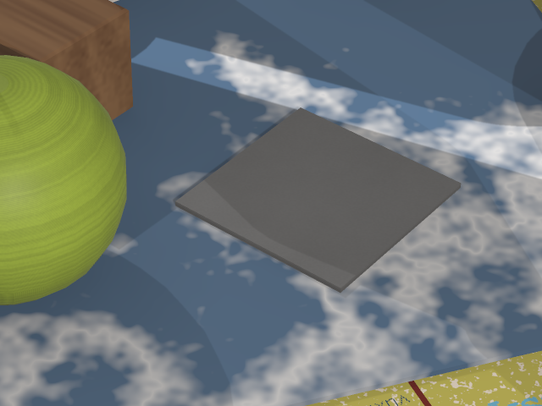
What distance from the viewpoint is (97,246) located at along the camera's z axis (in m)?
0.536

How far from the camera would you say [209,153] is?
24.37 inches

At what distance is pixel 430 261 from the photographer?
576 mm

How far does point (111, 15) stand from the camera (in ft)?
1.994

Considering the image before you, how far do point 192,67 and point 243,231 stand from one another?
0.100 m

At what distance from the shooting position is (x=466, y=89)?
0.651 metres

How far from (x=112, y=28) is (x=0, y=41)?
3.9 cm

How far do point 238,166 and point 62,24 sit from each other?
77 millimetres

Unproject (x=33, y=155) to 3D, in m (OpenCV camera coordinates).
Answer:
(-0.069, -0.014, 0.512)

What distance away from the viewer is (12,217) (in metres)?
0.511

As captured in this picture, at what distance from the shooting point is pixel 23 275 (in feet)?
1.714

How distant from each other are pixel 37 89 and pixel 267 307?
10.1cm

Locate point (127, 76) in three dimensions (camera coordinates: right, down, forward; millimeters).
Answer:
(-51, -45, 628)

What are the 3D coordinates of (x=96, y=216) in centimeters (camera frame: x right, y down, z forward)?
(-5.2, 0.4, 52.7)

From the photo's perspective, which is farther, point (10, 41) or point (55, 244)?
point (10, 41)

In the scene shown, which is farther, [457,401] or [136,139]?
[136,139]

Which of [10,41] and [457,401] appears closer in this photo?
[457,401]

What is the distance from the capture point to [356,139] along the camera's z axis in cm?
62.3

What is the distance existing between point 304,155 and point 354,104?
3.8cm

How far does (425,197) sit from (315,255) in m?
0.049

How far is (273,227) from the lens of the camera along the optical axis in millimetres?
585
